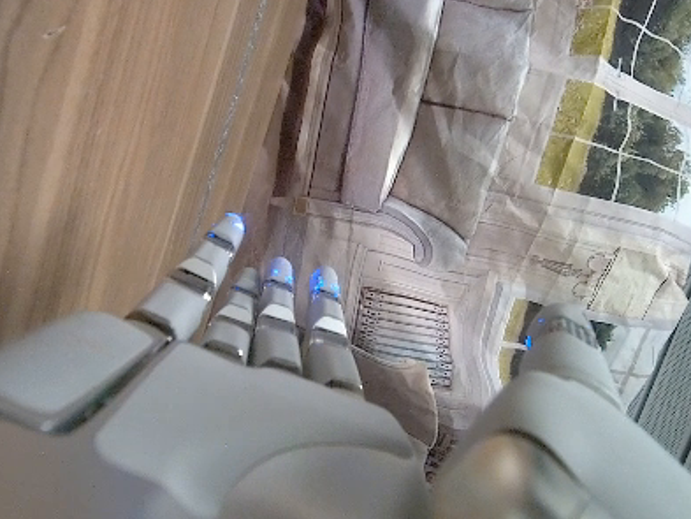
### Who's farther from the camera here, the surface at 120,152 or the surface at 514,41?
surface at 514,41

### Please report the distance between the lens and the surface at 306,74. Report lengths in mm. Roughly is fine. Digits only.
651

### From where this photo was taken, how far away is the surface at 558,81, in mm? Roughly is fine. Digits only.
641

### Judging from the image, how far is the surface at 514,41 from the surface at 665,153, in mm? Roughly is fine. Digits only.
302

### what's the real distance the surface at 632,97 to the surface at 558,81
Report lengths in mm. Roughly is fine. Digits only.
135

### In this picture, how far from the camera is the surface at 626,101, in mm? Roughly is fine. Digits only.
668

